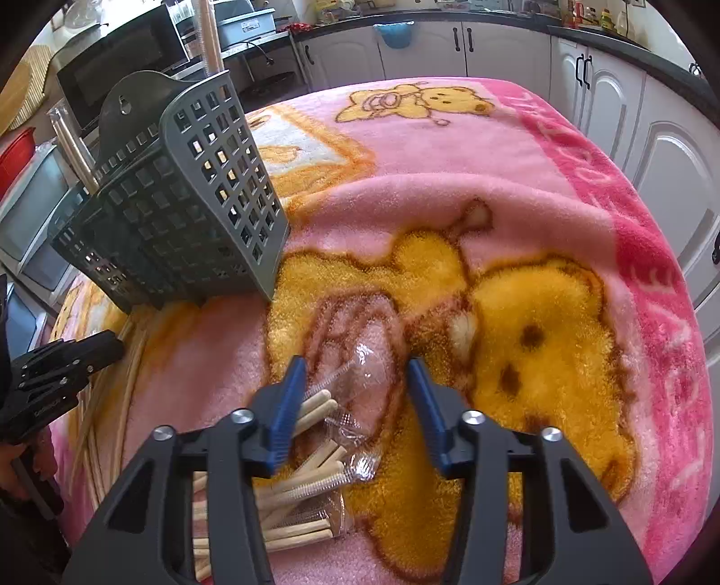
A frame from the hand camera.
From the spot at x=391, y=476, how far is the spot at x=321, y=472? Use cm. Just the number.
2.9
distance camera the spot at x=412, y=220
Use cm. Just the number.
16.6
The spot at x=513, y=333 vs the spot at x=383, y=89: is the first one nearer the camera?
Yes.
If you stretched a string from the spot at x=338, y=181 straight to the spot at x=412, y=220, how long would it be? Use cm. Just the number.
8.3
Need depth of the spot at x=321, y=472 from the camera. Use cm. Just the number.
9.4
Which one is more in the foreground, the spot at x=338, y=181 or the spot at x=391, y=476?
spot at x=391, y=476
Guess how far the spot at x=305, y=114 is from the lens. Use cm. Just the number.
34.5
